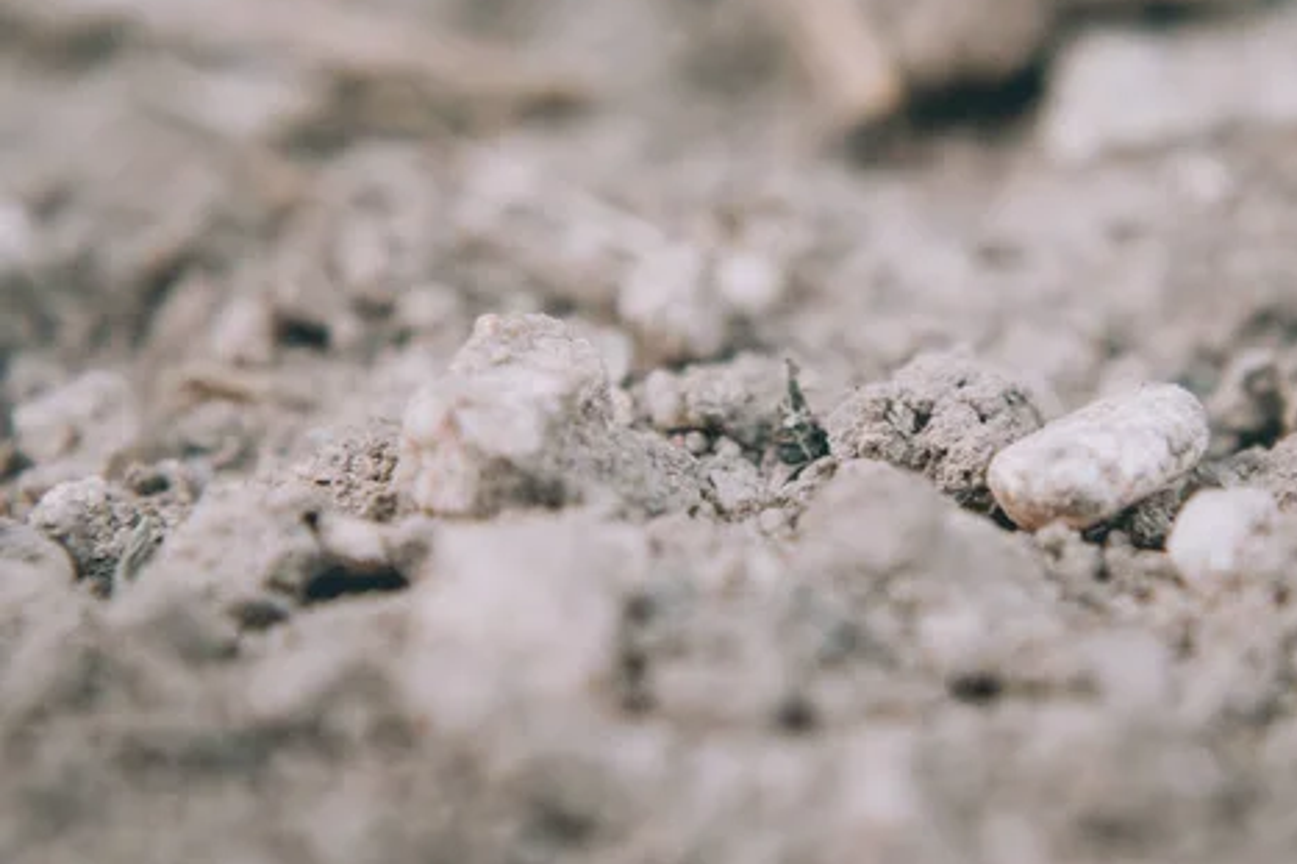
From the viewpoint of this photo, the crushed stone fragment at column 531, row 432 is 12.4cm away.
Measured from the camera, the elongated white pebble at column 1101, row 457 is 12.9cm away.
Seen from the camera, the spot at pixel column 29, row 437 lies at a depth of 16.2cm.
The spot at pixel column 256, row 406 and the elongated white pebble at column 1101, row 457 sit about 7.8cm from each other.
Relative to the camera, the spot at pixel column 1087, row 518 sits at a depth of 13.0cm.
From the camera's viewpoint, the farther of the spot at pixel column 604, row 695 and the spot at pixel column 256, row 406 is the spot at pixel column 256, row 406.
